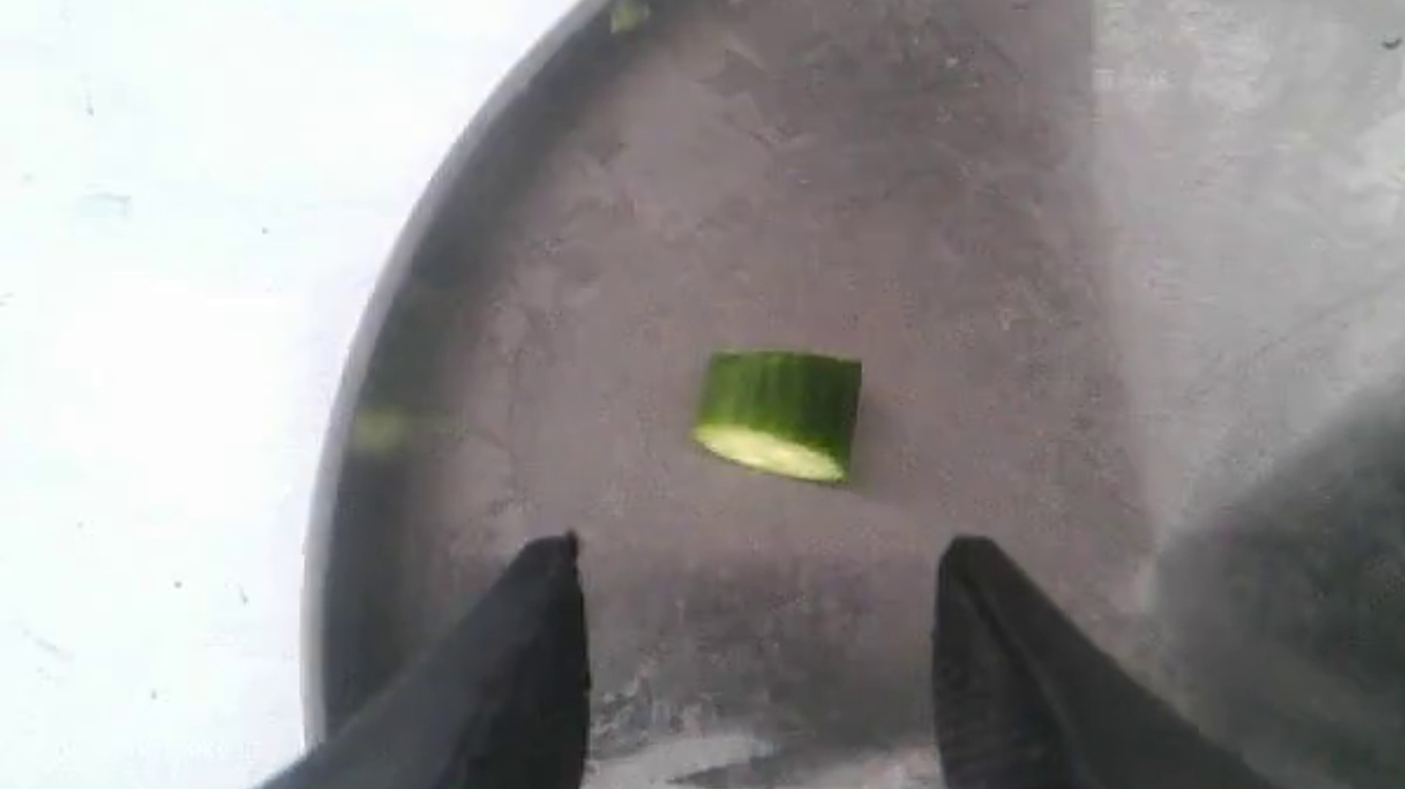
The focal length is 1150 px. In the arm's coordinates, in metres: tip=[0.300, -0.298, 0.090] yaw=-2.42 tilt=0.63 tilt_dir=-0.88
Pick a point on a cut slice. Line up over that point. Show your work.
Cut slice: pixel (778, 413)
Going straight down, the gripper lands at: (749, 625)
Error right in the picture ≈ 0.003 m
Error up in the picture ≈ 0.026 m
Picture right, in the arm's axes = (cos(yaw), sin(yaw)) = (cos(-2.42), sin(-2.42)) = (-0.751, -0.661)
Picture up, in the arm's axes = (-sin(yaw), cos(yaw)) = (0.661, -0.751)
Move = error right × picture right + error up × picture up = 0.003 × (-0.751, -0.661) + 0.026 × (0.661, -0.751) = (0.015, -0.022) m
Goal = tip + move = (0.300, -0.298) + (0.015, -0.022) = (0.315, -0.320) m
Length of the move = √(0.015² + (-0.022)²) = 0.027 m
Lined up before the move (within 0.02 m)? 0.027 ≥ 0.02, so no
